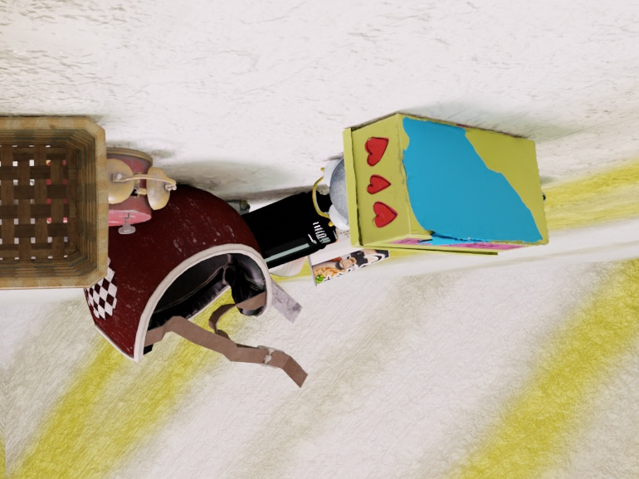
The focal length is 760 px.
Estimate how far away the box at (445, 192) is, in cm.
76.5
